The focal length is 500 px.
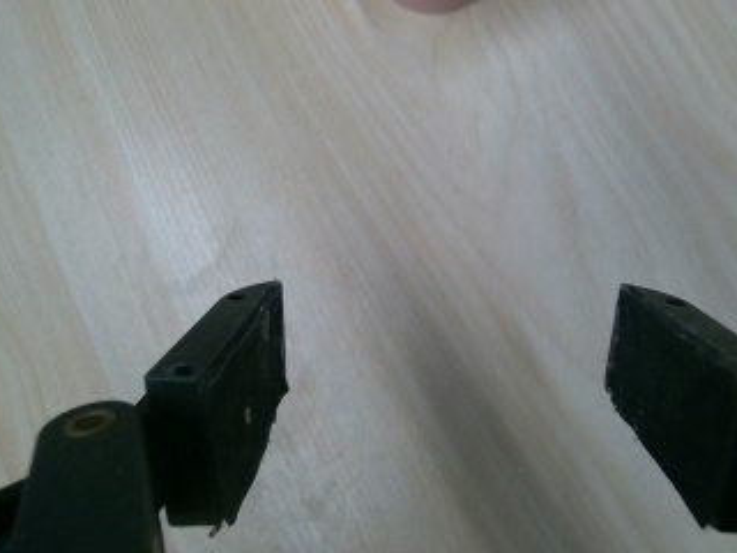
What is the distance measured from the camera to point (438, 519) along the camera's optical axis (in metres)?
0.138

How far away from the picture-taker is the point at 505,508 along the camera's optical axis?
13.5 cm

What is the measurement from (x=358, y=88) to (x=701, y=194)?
0.106 meters

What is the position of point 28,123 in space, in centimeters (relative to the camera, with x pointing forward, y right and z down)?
(17.3, -11.3, -5.1)

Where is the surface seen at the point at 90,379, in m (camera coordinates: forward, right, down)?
(0.158, -0.085, 0.032)

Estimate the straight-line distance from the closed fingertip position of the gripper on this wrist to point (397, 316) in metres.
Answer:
0.036

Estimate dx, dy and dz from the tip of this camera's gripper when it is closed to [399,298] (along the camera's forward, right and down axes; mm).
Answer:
(35, -6, 0)

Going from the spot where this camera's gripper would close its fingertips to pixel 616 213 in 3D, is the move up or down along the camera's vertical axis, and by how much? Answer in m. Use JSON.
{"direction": "up", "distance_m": 0.025}

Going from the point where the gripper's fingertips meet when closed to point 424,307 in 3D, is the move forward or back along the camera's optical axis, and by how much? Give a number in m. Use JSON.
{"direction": "forward", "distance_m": 0.034}

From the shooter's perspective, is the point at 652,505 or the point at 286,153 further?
the point at 286,153

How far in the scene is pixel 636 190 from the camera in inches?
5.50

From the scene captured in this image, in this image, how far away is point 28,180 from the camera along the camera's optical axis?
0.170 metres

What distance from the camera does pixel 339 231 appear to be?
152 mm

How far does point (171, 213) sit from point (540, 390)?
0.124m

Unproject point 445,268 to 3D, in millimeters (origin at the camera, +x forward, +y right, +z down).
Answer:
(146, 23, -2)

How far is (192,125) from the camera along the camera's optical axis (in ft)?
0.537

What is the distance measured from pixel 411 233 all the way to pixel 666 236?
73mm

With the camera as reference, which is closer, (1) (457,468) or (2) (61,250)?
(1) (457,468)

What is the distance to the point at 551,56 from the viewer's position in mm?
148

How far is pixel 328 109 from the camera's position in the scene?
15.7cm

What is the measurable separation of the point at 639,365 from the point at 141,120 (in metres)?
0.161

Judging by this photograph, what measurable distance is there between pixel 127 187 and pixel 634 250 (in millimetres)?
156

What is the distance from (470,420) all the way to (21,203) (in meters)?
0.159

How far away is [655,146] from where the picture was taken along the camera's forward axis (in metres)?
0.140
